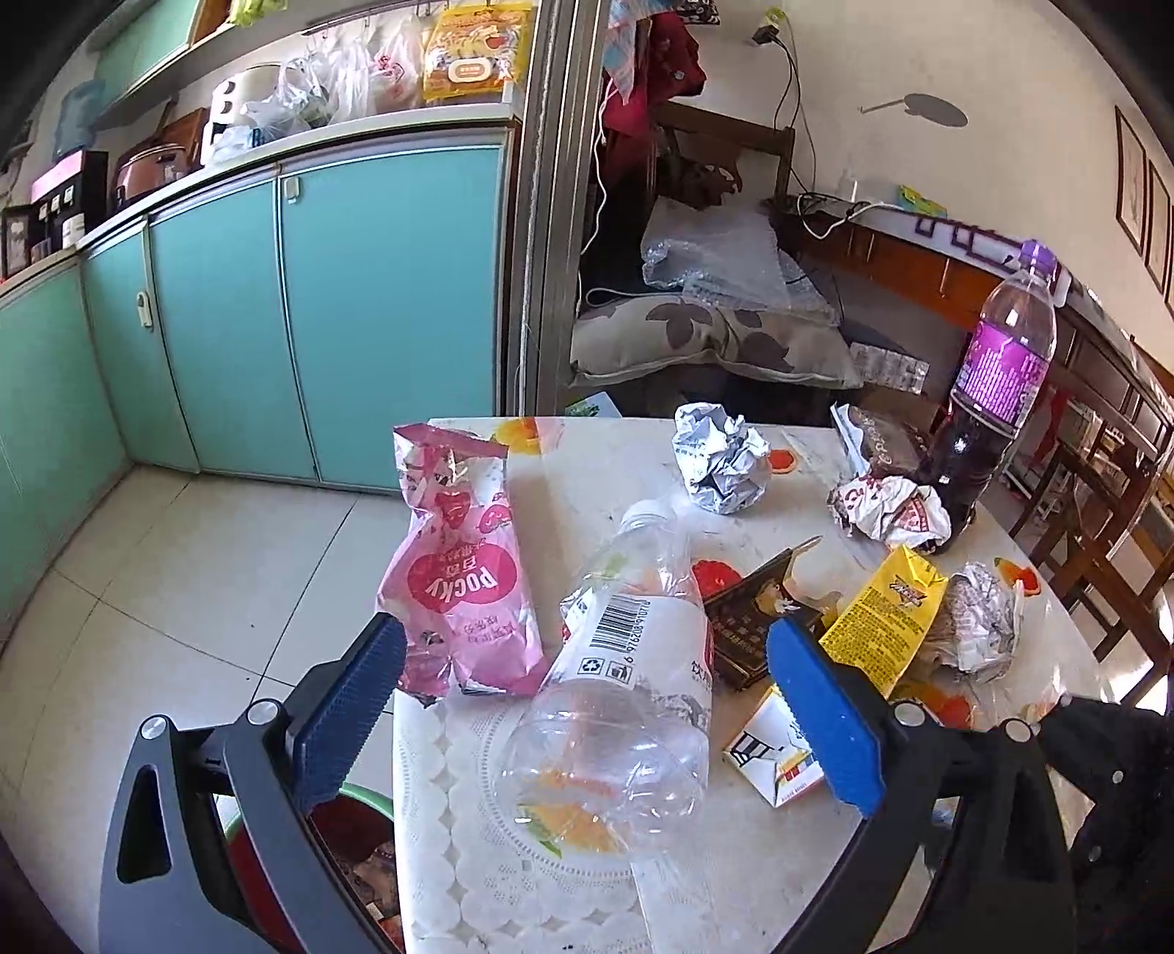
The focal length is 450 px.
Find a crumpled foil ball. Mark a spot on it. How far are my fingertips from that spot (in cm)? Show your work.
Where the fingertips would meet: at (587, 612), depth ≈ 13.1 cm
Crumpled foil ball: at (722, 459), depth ≈ 25.8 cm
Ahead = object depth − fingertip depth = 25.8 − 13.1 = 12.7 cm
Right of the fingertips ≈ 8.0 cm
Down from the fingertips ≈ -5.6 cm
Total distance = √(ahead² + right² + down²) = √(12.7² + 8.0² + (-5.6)²) = 16.0 cm
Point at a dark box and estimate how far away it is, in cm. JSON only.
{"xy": [755, 609], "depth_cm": 20.8}
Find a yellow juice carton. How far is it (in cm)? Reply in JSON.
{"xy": [885, 617], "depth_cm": 15.2}
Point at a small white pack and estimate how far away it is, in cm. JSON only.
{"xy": [770, 749], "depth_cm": 13.9}
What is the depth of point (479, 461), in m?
0.266
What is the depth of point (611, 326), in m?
0.667
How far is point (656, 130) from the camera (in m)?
0.832
